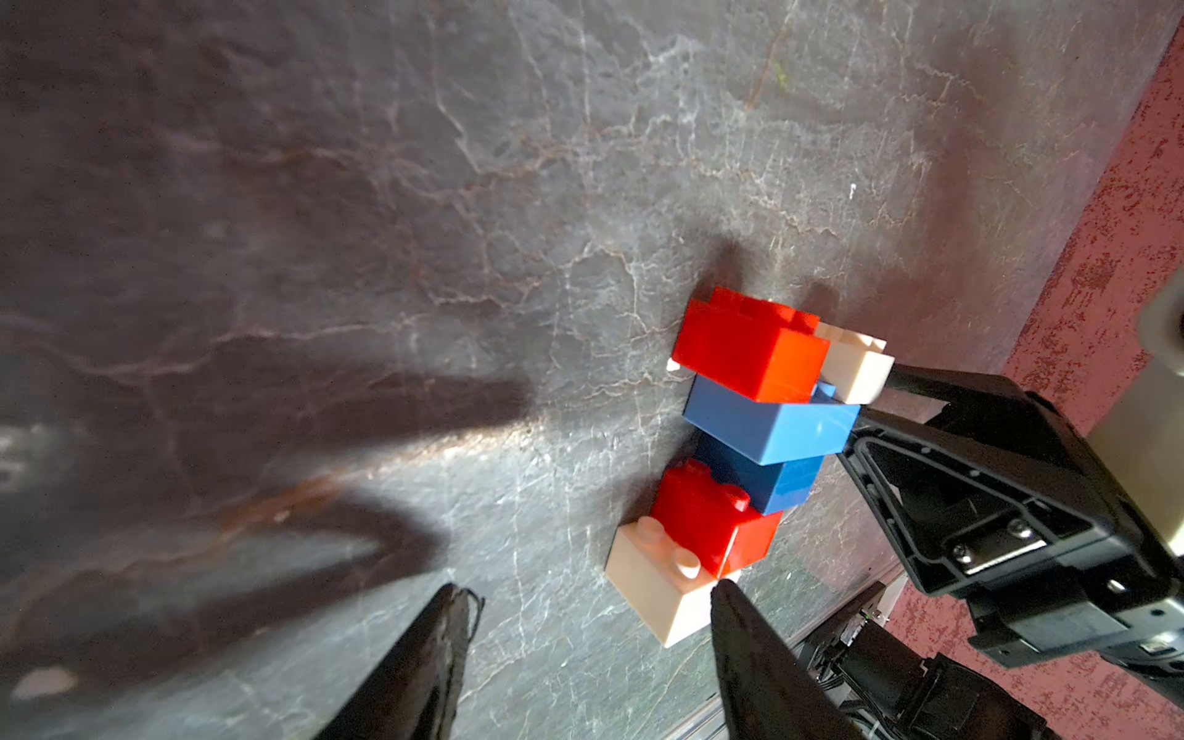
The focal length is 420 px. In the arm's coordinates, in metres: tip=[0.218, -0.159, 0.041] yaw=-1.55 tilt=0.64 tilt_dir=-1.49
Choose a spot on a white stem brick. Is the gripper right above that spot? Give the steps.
White stem brick: pixel (660, 576)
Going straight down, the gripper lands at: (523, 519)
Offset right in the picture ≈ 0.035 m
Offset up in the picture ≈ -0.026 m
Picture right, in the arm's axes = (cos(yaw), sin(yaw)) = (cos(-1.55), sin(-1.55)) = (0.021, -1.000)
Picture up, in the arm's axes = (-sin(yaw), cos(yaw)) = (1.000, 0.021)
Move = offset right × picture right + offset up × picture up = 0.035 × (0.021, -1.000) + (-0.026) × (1.000, 0.021) = (-0.025, -0.036) m
New position = tip + move = (0.218, -0.159) + (-0.025, -0.036) = (0.193, -0.195) m
Distance to move = √((-0.025)² + (-0.036)²) = 0.044 m
Lined up (within 0.02 m)? 0.044 ≥ 0.02, so no
